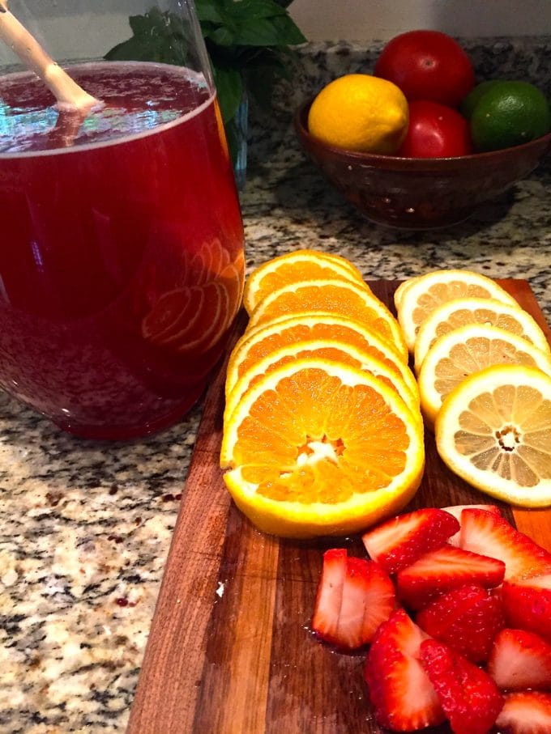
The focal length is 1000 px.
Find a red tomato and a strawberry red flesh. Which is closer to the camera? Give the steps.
Red tomato: pixel (427, 66), depth ~ 64.2 cm
Strawberry red flesh: pixel (400, 677), depth ~ 38.4 cm
Comparison: 38.4 < 64.2
Closer to the camera: strawberry red flesh
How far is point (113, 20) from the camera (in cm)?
42.7
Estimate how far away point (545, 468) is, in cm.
45.4
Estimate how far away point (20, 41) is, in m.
0.396
